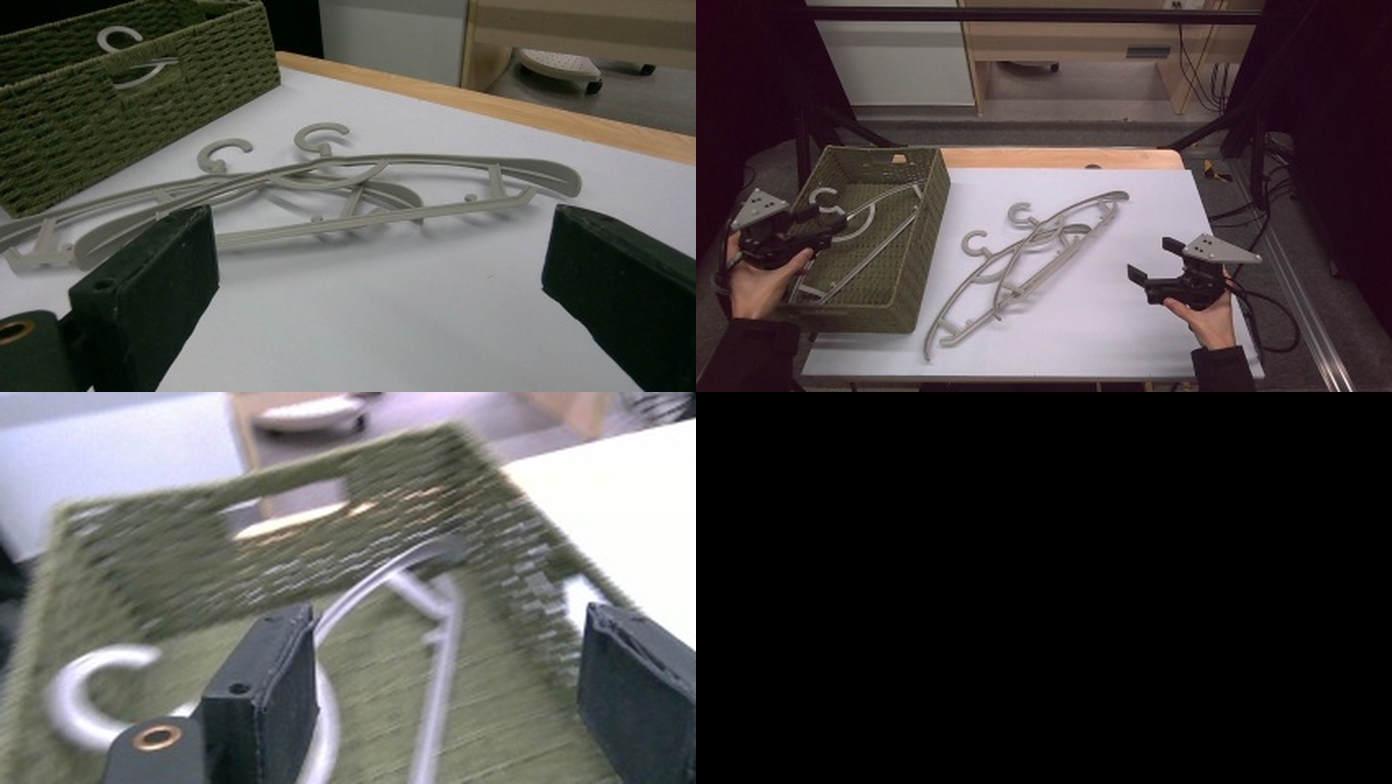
Tell me the distance from the viewpoint to the point at column 80, row 661. Answer in a sentence.
The point at column 80, row 661 is at a depth of 0.259 m.
Please report the distance between the lens and the point at column 38, row 688. Answer in a sentence.
The estimated depth of the point at column 38, row 688 from the camera is 0.224 m.
which one is more distant the point at column 617, row 585 or the point at column 590, row 426
Answer in a sentence.
In terms of distance to the camera, between the point at column 617, row 585 and the point at column 590, row 426 the larger belongs to the point at column 590, row 426.
camera to the point at column 554, row 568 distance pls
Answer in a sentence.
The estimated depth of the point at column 554, row 568 from the camera is 0.258 m.
Calculate the distance from the point at column 617, row 585 to the point at column 554, row 568. Answer in a sentence.
From the point at column 617, row 585 to the point at column 554, row 568 it is 0.047 m.
Depth estimate for the point at column 139, row 394, please. Answer in a sentence.
The point at column 139, row 394 appears at a camera distance of 1.265 m.
